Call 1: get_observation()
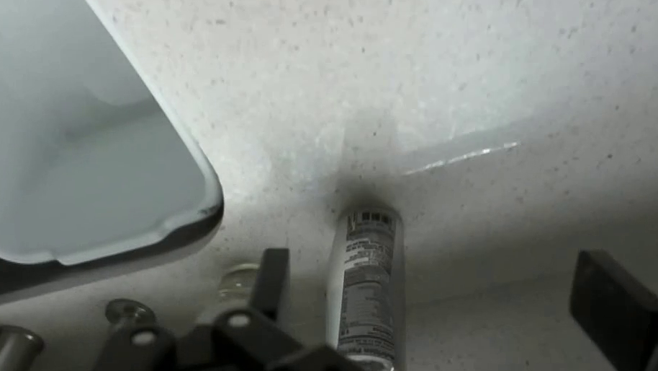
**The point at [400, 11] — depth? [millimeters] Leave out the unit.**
335

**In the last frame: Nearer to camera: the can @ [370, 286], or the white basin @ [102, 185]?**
can

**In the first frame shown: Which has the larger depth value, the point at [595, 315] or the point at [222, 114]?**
point at [222, 114]

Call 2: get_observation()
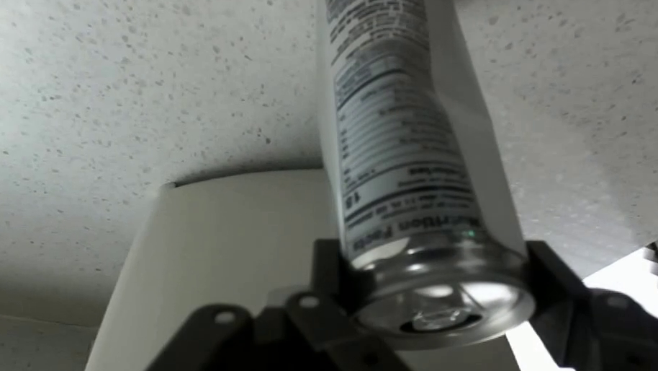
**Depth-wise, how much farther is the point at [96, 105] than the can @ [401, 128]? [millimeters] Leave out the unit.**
136

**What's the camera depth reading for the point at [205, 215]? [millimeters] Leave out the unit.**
311

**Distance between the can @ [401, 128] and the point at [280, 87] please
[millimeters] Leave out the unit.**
147

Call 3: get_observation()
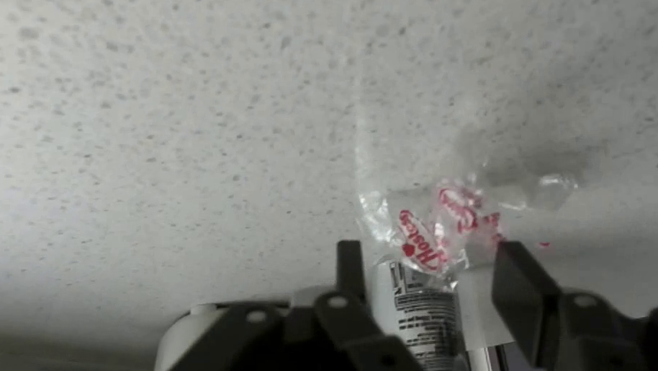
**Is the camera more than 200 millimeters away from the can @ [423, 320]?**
Yep

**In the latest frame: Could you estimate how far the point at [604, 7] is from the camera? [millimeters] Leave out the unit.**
166

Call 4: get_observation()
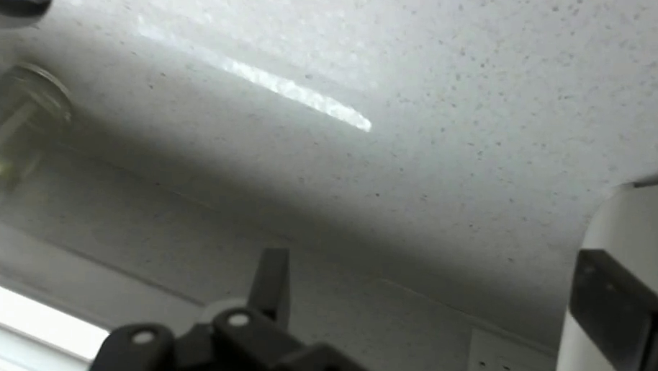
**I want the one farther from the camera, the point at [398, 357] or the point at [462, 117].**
point at [398, 357]

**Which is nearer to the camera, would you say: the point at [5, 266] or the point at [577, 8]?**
point at [577, 8]

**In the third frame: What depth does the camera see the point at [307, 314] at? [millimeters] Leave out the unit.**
125

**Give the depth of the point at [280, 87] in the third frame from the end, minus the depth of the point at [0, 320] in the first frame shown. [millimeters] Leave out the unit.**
-303

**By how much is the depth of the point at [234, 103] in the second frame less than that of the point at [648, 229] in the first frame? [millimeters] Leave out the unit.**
139

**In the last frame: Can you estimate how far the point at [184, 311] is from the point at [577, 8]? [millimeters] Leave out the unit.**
399

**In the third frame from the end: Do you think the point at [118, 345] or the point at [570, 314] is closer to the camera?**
point at [570, 314]

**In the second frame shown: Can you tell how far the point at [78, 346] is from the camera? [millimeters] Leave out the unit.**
486

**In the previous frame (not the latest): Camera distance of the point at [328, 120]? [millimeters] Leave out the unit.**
208

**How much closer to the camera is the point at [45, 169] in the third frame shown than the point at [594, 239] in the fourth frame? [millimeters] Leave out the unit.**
140

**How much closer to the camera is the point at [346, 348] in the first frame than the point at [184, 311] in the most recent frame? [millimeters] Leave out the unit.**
154

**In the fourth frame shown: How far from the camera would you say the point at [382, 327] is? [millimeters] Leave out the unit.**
530

